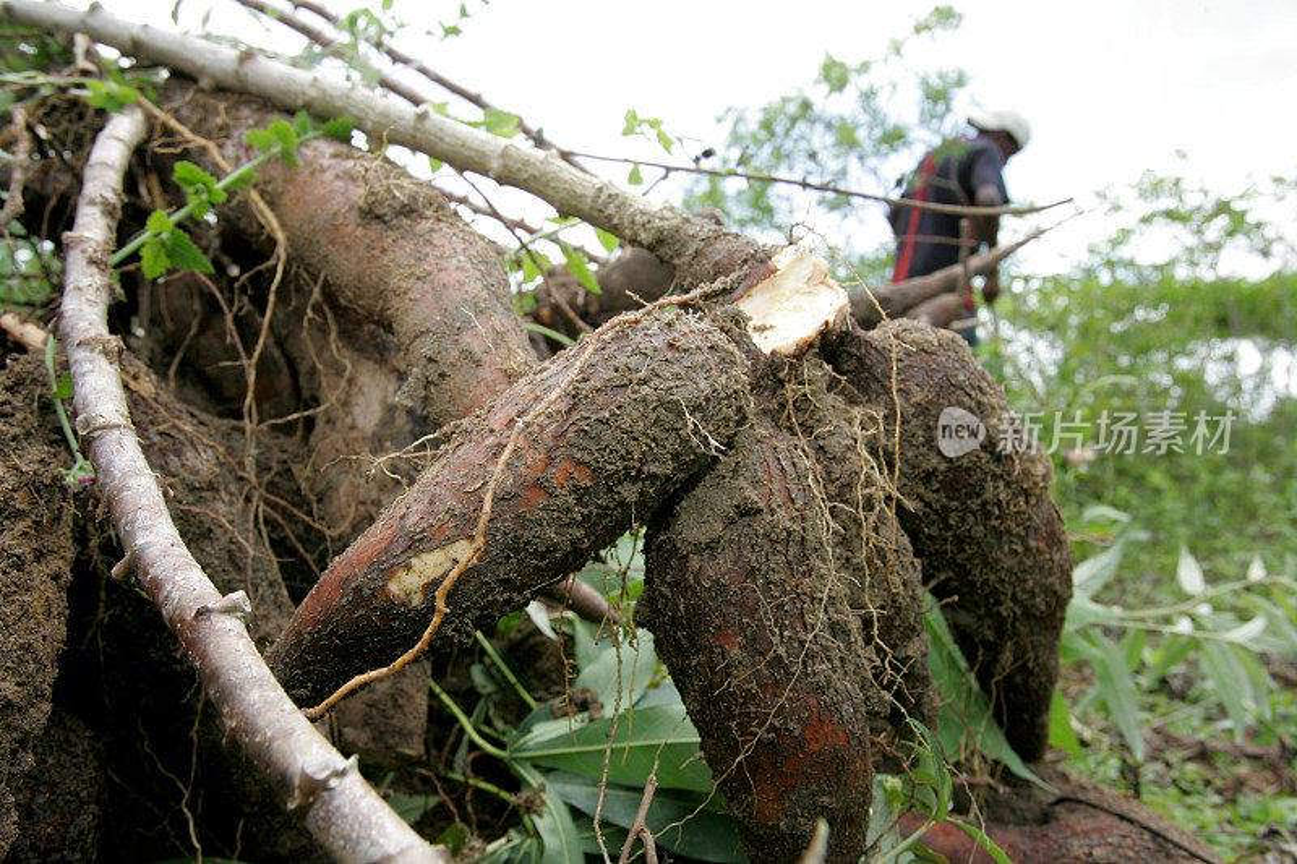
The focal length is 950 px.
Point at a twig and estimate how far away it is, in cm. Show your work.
Location: (821, 187)
Opposite edges: (577, 153), (1069, 201)
Size in the image = sqrt((1069 - 577)^2 + (201 - 153)^2) = 494 px
Physical size ≈ 35.0 cm
Depth = focal length * physical size / size in the image = 950 * 35.0 / 494 = 67.3 cm
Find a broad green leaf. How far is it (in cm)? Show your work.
Location: (624, 749)
Opposite edges: (511, 746), (697, 751)
Size in the image = sqrt((697 - 511)^2 + (751 - 746)^2) = 186 px
Physical size ≈ 11.1 cm
Depth = focal length * physical size / size in the image = 950 * 11.1 / 186 = 56.7 cm
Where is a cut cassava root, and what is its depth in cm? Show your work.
Location: (535, 495)
Opposite edges: (279, 676), (730, 342)
Size in the image = sqrt((730 - 279)^2 + (676 - 342)^2) = 561 px
Physical size ≈ 26.0 cm
Depth = focal length * physical size / size in the image = 950 * 26.0 / 561 = 44.0 cm
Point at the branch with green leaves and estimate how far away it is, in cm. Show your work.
Location: (211, 190)
Opposite edges: (114, 265), (347, 119)
Size in the image = sqrt((347 - 114)^2 + (265 - 119)^2) = 275 px
Physical size ≈ 16.7 cm
Depth = focal length * physical size / size in the image = 950 * 16.7 / 275 = 57.7 cm
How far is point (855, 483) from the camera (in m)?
0.507
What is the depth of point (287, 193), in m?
0.668
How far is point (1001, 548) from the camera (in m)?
0.585
